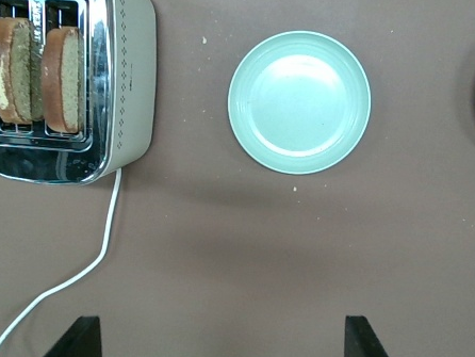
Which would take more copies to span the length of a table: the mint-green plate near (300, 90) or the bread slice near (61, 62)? the bread slice
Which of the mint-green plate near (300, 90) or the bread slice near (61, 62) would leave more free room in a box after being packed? the bread slice
